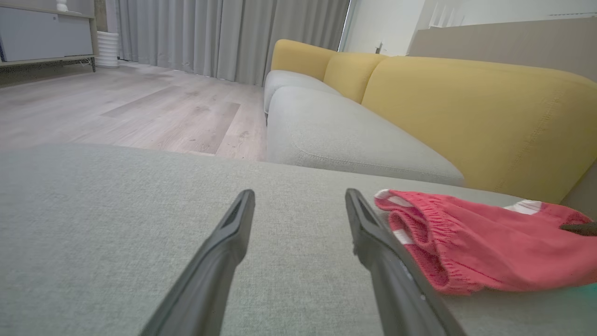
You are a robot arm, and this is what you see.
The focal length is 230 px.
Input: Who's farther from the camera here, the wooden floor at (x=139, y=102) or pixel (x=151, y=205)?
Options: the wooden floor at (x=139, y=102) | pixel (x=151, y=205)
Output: the wooden floor at (x=139, y=102)
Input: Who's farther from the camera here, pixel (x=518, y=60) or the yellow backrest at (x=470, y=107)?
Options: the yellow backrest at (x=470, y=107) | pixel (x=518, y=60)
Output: pixel (x=518, y=60)
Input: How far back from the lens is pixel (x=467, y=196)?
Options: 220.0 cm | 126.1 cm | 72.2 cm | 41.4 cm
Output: 41.4 cm
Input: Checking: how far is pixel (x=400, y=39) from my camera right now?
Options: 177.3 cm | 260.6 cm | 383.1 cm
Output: 177.3 cm
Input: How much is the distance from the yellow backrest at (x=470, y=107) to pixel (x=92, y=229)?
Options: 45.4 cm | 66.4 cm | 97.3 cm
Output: 97.3 cm
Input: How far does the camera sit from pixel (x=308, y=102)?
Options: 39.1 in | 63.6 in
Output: 39.1 in
